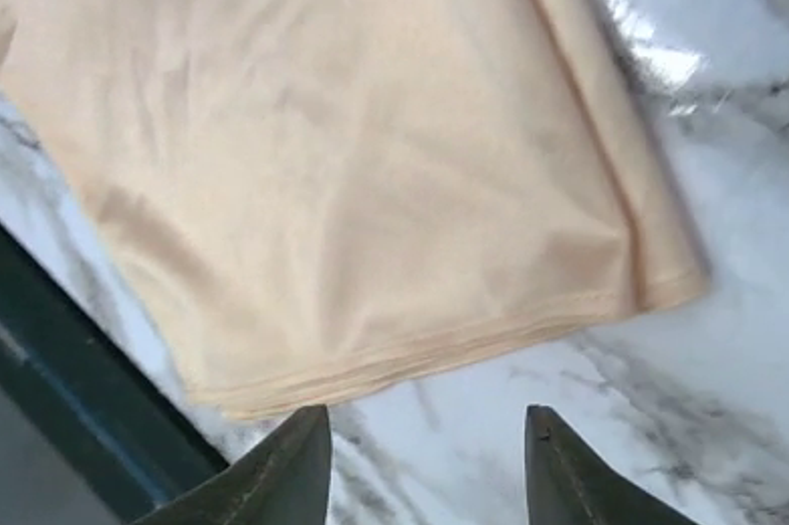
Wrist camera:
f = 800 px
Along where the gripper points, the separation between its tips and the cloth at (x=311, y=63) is 14.0 cm.
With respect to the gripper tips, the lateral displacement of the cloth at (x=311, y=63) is 3.9 cm left.
